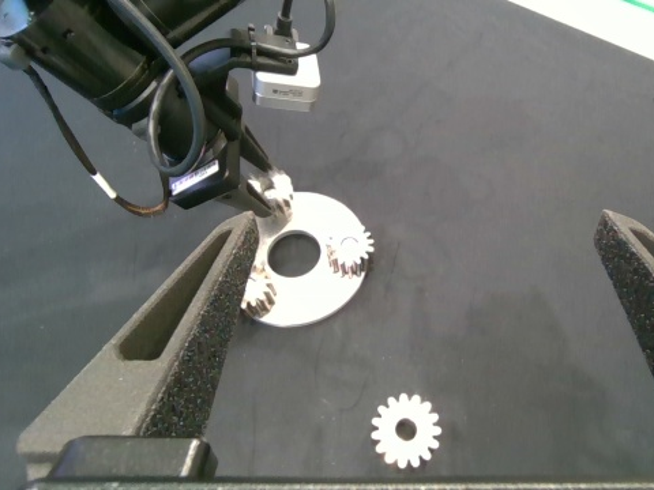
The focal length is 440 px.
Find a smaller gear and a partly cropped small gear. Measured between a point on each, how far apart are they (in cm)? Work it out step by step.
Smaller gear: pixel (260, 293), depth ≈ 36.8 cm
Partly cropped small gear: pixel (405, 433), depth ≈ 34.1 cm
Gap in the image plane ≈ 15.9 cm
Depth gap = 36.8 - 34.1 = 2.7 cm
Distance = sqrt(gap in the image plane^2 + depth gap^2) = sqrt(15.9^2 + 2.7^2) = 16.1 cm
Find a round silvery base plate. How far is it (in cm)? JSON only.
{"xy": [315, 293], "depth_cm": 39.4}
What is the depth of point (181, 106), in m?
0.280
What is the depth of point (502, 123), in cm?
51.1
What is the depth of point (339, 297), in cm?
39.2
